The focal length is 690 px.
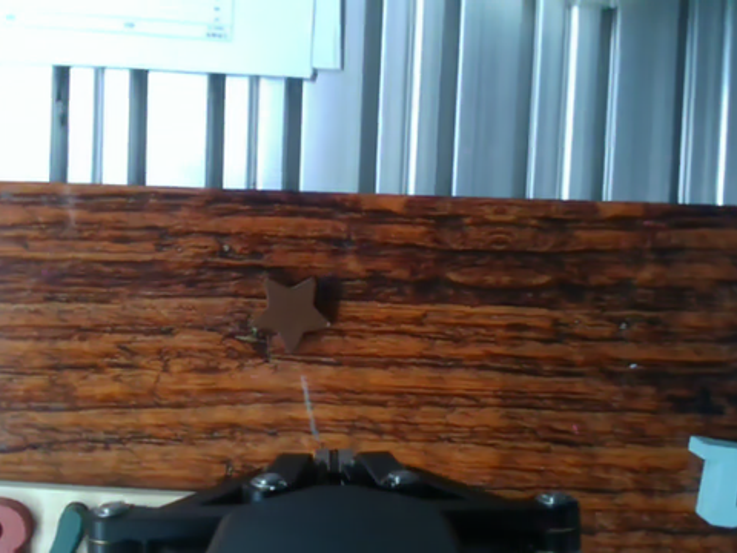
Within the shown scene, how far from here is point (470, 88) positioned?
1.179ft

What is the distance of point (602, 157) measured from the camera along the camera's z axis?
36.3cm

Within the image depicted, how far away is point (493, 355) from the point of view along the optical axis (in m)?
0.36

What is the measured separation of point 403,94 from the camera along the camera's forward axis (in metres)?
0.36

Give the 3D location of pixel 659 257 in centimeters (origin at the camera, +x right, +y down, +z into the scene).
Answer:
(15.0, -1.0, 36.4)

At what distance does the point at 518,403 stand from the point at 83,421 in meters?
0.23

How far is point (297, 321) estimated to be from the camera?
0.34 m

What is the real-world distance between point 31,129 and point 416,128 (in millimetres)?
198

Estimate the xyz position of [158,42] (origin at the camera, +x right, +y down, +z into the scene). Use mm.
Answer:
(-107, -120, 352)

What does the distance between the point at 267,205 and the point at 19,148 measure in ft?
0.43

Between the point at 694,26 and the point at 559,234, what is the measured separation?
126 mm

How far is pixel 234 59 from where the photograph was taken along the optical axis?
0.35 meters

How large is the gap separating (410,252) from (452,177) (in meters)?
0.04

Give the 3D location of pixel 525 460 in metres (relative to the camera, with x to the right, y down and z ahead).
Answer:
(0.082, 0.096, 0.367)

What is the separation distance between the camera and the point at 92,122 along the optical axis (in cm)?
35.4

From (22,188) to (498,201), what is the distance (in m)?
0.25

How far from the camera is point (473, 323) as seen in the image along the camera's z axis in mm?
364

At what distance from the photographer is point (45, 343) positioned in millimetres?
357
